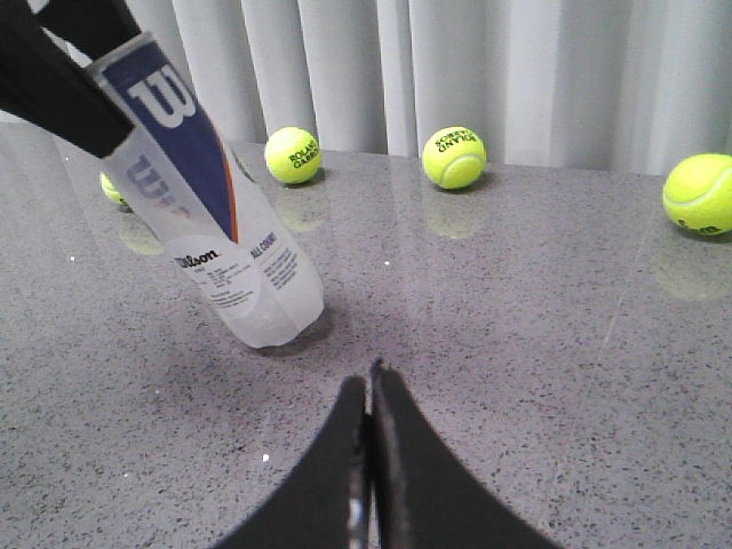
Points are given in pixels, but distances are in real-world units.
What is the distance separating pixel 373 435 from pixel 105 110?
239 mm

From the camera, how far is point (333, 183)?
27.01 inches

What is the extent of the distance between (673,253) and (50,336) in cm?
50.9

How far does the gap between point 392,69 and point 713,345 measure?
1.597 feet

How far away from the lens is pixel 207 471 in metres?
0.32

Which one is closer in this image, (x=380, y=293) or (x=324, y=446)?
(x=324, y=446)

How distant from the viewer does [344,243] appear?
0.55 m

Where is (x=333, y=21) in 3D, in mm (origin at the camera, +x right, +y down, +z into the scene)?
(-36, -303, 715)

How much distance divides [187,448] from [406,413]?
28.0 cm

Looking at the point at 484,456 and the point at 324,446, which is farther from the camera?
the point at 484,456

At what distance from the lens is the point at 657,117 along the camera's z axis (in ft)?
1.93

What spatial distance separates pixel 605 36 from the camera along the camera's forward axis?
58.0 cm

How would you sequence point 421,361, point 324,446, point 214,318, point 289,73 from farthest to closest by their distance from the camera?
point 289,73 > point 214,318 > point 421,361 > point 324,446

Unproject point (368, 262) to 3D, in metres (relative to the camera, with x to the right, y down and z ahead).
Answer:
(0.006, 0.001, 0.507)

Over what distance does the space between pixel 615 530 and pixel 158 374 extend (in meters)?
0.30

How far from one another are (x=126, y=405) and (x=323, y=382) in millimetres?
132

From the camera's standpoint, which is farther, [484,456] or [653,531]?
[484,456]

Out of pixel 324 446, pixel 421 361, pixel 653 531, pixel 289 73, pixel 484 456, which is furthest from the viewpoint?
pixel 289 73

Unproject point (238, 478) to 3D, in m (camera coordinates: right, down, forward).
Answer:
(-0.068, 0.120, 0.312)

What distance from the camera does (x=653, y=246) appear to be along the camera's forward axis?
47.3 centimetres

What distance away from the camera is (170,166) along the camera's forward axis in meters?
0.30

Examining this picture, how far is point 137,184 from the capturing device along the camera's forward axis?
0.31 metres

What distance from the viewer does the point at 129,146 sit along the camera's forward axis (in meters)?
0.29
